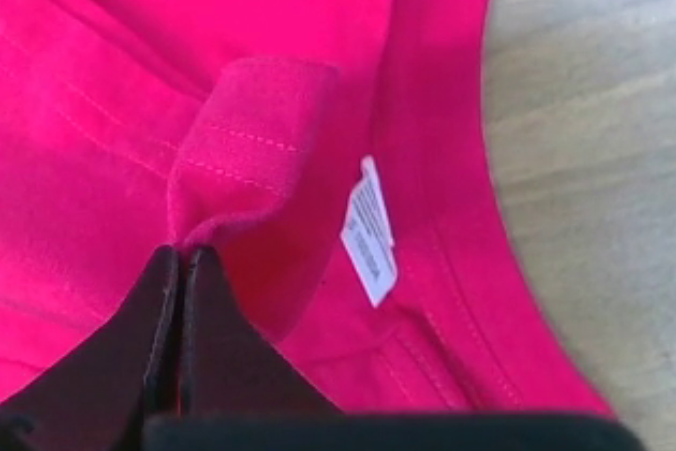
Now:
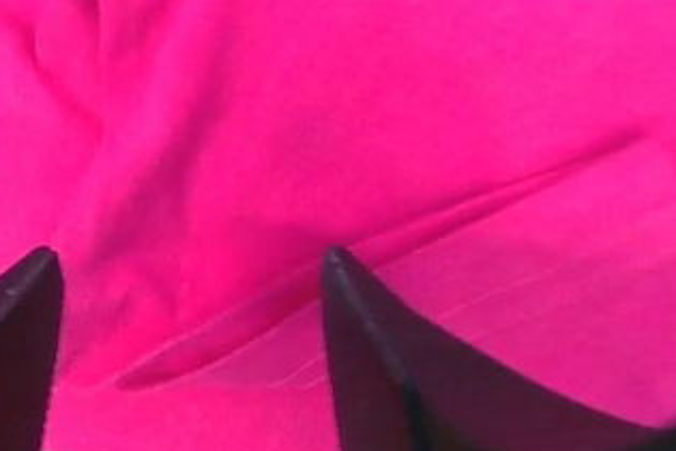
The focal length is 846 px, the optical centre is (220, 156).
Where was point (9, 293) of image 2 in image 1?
on the gripper
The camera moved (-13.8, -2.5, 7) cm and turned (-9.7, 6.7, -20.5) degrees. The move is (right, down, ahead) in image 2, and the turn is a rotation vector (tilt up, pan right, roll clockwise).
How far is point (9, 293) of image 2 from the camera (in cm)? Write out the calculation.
Match in image 1: it moves with the camera, so can't triangulate
Depth by eye ≈ 12.2 cm
